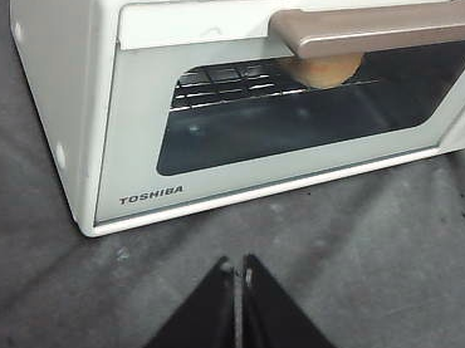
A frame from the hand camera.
I want to point straight at the handle at 385,28. In my camera view, up or down?
a) down
b) up
b
What forward distance along the tool axis separates the fingertips from the handle at 385,28?
a) 0.103 m
b) 0.170 m
b
Operator question: is the handle at 385,28 to the gripper's left in this view?
a) No
b) Yes
a
